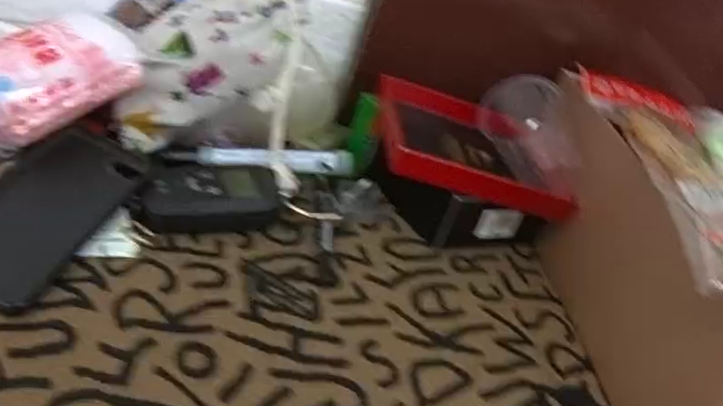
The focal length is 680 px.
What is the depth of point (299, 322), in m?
0.35
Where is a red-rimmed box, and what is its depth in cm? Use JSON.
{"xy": [450, 201], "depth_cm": 43.0}
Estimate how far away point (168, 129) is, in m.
0.41
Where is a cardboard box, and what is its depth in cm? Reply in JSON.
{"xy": [692, 369], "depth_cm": 33.0}
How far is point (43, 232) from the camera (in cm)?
31.8
